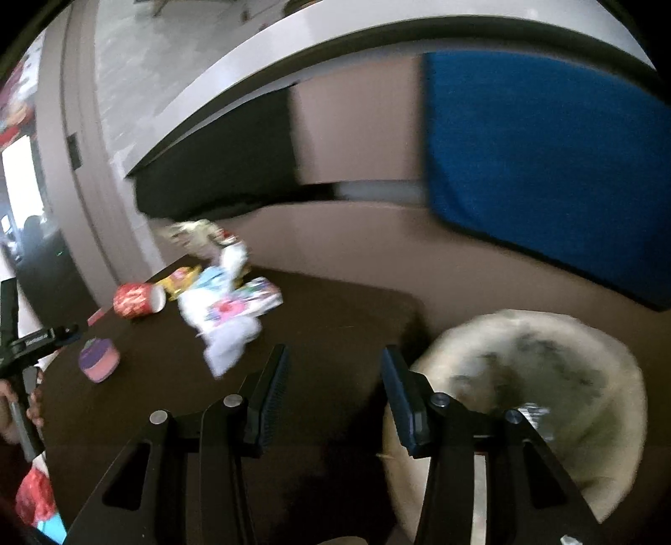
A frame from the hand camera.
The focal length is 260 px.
**Would you say the point at x=535, y=280 or the point at x=313, y=467 is farther from the camera? Reply in plain English.**
Between the point at x=313, y=467 and the point at x=535, y=280, the one that lies farther from the camera is the point at x=535, y=280.

**Range to the point at x=309, y=412? No need to be exact. Reply in plain English.**
The depth of the point at x=309, y=412 is 20 cm.

**What is the distance between the camera and the point at x=185, y=214? No need to be exact. Reply in plain English.**
The depth of the point at x=185, y=214 is 46 cm.

**Can you tell how far the point at x=357, y=73 is from the camera? No need to be exact. Reply in plain English.**
The estimated depth of the point at x=357, y=73 from the camera is 19 cm.

**What depth would a depth sensor at the camera report for the point at x=357, y=396? No need to be exact. Reply in plain English.**
The camera is separated from the point at x=357, y=396 by 21 cm.

**what depth is the point at x=510, y=389 at
No need to be exact. Reply in plain English.**
The distance between the lens and the point at x=510, y=389 is 21 cm.

